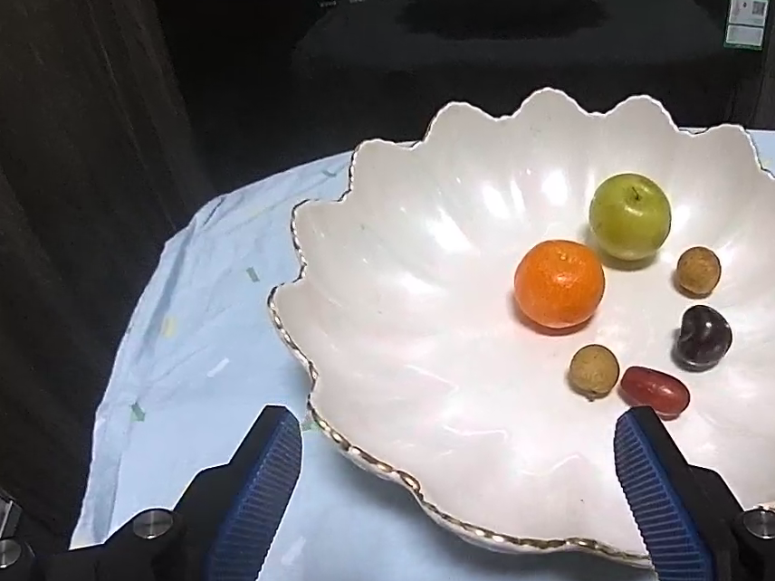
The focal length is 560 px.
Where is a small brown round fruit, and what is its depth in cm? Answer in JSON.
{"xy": [591, 367], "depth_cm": 24.1}
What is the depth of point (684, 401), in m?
0.23
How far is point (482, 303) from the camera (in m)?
0.30
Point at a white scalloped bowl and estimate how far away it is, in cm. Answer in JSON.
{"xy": [435, 388], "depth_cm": 25.7}
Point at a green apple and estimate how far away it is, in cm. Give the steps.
Location: (626, 208)
Edge pixels: (629, 173), (629, 261)
Size in the image = 261 - 173 = 88 px
Physical size ≈ 4.8 cm
Depth = focal length × physical size / size in the image = 560 × 4.8 / 88 = 30.5 cm
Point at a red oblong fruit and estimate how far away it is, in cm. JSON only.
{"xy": [642, 388], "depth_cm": 23.5}
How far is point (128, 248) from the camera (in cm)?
47.5
